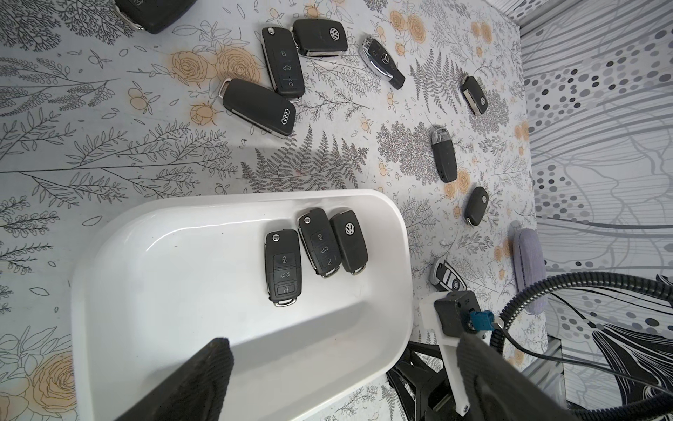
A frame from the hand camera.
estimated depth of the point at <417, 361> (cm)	30.1
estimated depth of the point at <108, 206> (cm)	18.1
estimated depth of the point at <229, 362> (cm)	9.6
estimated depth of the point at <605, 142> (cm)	51.5
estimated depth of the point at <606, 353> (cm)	52.8
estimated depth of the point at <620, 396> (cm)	48.9
